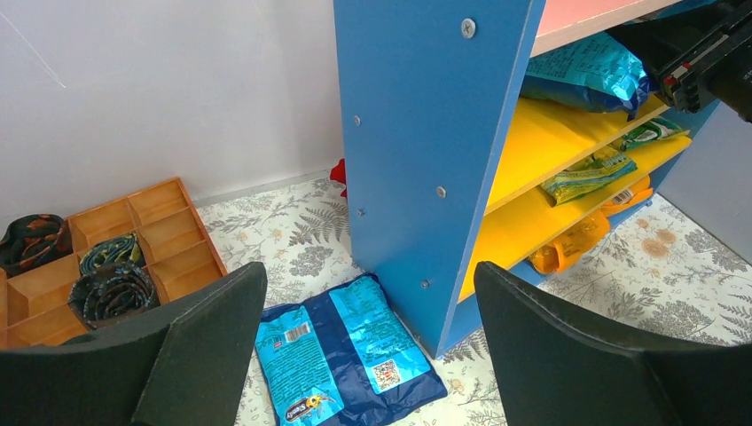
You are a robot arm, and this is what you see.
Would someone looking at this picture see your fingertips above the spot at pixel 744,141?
No.
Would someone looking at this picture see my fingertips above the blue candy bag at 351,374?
Yes.
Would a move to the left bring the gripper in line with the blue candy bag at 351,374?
Yes.
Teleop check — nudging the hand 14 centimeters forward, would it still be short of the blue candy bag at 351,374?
No.
